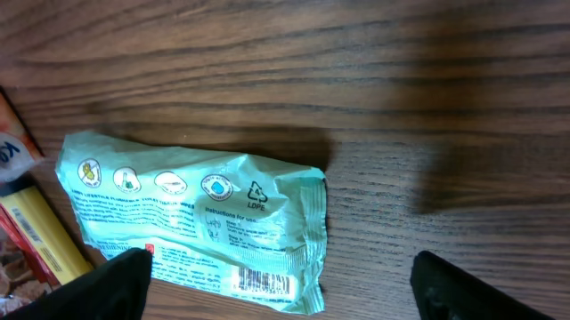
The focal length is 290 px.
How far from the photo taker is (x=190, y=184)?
115mm

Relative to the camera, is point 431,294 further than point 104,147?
No

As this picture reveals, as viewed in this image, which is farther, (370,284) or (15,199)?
(15,199)

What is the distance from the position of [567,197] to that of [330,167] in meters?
0.075

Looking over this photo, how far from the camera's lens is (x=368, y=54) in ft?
0.302

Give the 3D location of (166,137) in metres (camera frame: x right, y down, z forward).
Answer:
(-0.055, -0.010, 0.135)

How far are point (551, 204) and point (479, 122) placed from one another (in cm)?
3.6

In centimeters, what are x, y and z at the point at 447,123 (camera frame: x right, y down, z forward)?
(5.3, -1.2, 9.3)

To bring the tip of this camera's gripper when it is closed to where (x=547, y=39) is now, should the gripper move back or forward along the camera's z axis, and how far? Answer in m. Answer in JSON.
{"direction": "back", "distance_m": 0.019}

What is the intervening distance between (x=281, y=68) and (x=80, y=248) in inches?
8.10

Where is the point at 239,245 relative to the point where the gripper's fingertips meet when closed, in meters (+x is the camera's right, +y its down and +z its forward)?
(-0.018, 0.001, 0.026)

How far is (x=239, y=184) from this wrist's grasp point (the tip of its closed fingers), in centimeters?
3.4

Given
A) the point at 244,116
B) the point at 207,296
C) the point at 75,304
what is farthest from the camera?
the point at 207,296

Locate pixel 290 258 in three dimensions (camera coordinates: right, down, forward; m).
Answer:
(0.003, 0.041, 0.119)

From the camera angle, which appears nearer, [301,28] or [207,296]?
[301,28]

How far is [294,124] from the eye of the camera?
0.364 feet

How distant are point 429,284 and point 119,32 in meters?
0.147

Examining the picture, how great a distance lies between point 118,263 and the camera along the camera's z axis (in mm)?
79

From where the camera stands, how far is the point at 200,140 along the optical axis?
12.9cm

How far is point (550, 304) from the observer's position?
10.6cm

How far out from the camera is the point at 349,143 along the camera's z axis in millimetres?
107

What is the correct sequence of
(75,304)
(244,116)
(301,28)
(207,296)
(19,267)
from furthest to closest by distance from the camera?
(19,267) > (207,296) > (244,116) > (301,28) > (75,304)

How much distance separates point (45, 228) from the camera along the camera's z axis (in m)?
0.191

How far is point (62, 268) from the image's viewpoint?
0.199 m

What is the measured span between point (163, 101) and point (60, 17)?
0.060 metres

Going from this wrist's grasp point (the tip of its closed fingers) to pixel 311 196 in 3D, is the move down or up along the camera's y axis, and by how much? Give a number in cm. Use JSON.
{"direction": "up", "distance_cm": 2.0}

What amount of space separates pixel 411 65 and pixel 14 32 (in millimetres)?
181
